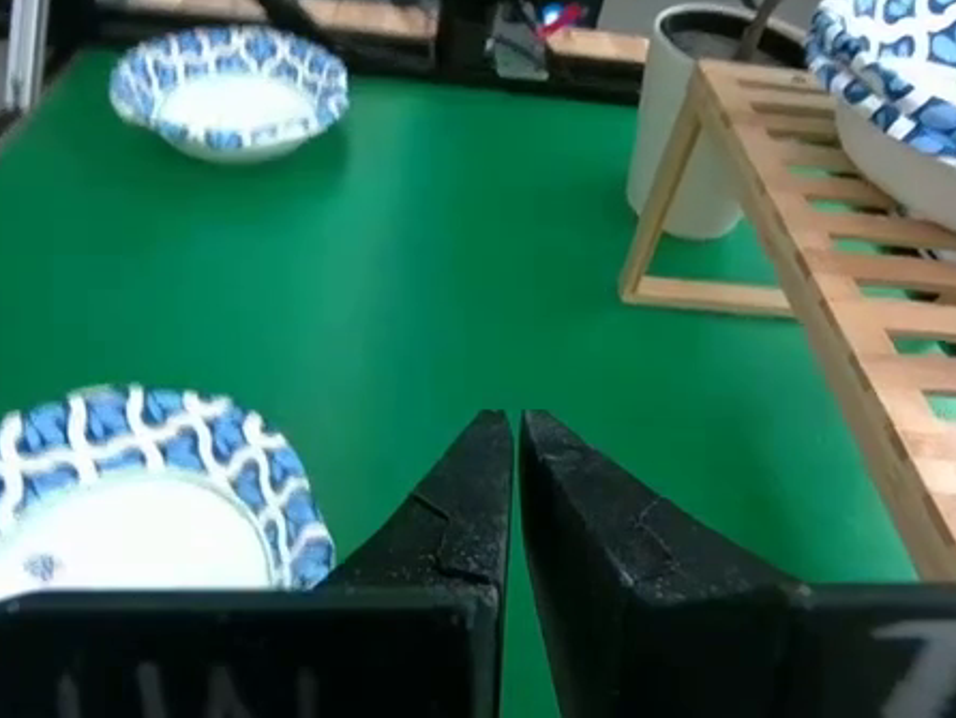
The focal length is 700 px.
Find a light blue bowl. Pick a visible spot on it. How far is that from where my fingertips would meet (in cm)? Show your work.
Where the fingertips would meet: pixel (528, 452), depth ≈ 10.9 cm
Light blue bowl: pixel (234, 88), depth ≈ 61.5 cm
Forward = object depth - fingertip depth = 61.5 - 10.9 = 50.6 cm
Right of the fingertips ≈ -21.0 cm
Down from the fingertips ≈ -23.5 cm
Distance = sqrt(forward^2 + right^2 + down^2) = sqrt(50.6^2 + (-21.0)^2 + (-23.5)^2) = 59.6 cm
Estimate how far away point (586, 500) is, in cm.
7.4
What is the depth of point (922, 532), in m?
0.186
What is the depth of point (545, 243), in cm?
51.9
